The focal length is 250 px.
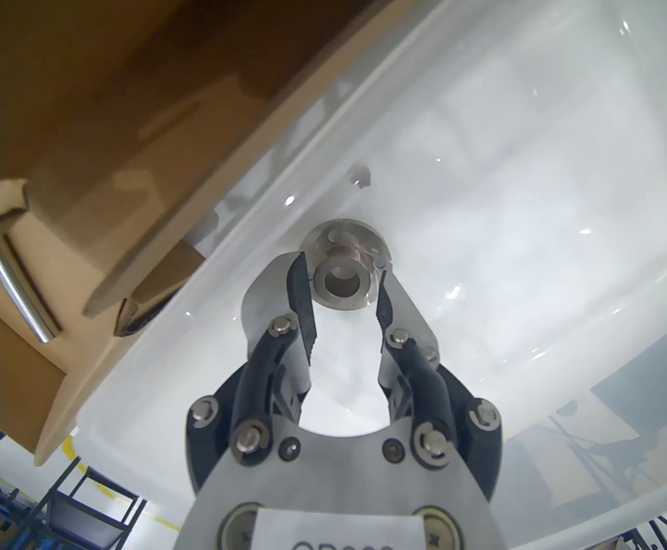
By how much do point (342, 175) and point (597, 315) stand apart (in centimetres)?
21.3

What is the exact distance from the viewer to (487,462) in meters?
0.061

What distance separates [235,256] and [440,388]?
0.144 m

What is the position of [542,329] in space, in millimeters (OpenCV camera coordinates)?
(166, 41, 183)

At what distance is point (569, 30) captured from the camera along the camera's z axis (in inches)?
4.22

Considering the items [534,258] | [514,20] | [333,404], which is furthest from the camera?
[333,404]

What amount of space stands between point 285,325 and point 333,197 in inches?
3.70

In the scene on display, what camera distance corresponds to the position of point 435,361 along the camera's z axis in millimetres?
86

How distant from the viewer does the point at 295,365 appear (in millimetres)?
91

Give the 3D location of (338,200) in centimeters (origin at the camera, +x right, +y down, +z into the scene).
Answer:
(0.8, -4.7, 15.4)

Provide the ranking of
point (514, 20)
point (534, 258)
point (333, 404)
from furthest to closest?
point (333, 404) > point (534, 258) > point (514, 20)

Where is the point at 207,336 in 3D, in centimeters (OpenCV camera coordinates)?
(-9.6, 4.8, 19.9)

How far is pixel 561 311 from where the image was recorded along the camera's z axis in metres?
0.176

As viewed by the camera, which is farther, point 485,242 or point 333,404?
point 333,404

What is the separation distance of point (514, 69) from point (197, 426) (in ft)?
0.690

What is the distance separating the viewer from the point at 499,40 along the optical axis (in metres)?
0.115

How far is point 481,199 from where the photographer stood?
0.150 m

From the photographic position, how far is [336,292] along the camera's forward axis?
0.458 ft

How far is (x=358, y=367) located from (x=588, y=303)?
0.585ft

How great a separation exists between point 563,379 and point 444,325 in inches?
4.48

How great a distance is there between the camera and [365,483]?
0.177ft

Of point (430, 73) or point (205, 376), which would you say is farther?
point (205, 376)
